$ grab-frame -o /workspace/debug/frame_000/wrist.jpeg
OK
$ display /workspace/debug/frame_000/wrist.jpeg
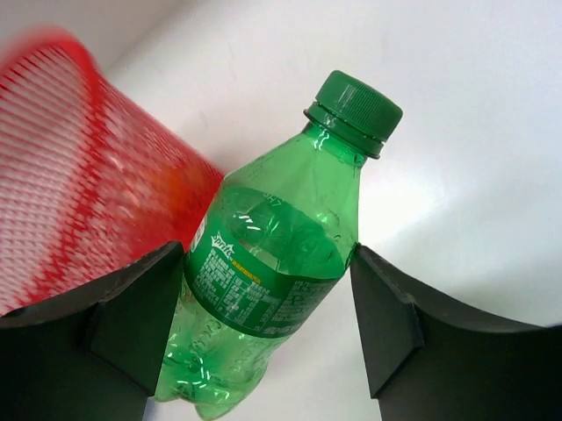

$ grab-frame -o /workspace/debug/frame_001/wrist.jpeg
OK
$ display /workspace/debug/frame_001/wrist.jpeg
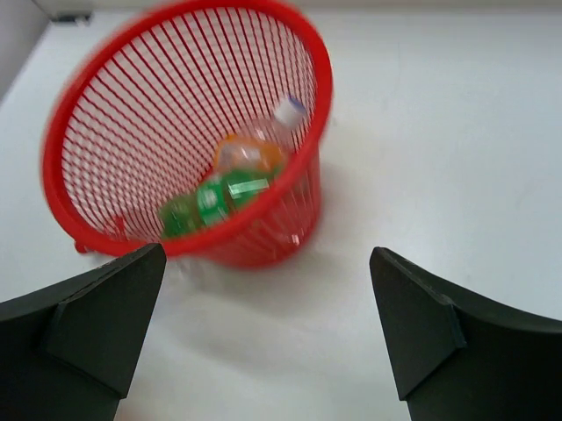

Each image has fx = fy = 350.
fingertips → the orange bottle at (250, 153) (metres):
0.216
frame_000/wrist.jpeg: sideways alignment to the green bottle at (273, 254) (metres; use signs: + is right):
+0.004
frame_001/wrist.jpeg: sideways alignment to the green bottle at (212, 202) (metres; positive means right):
-0.057
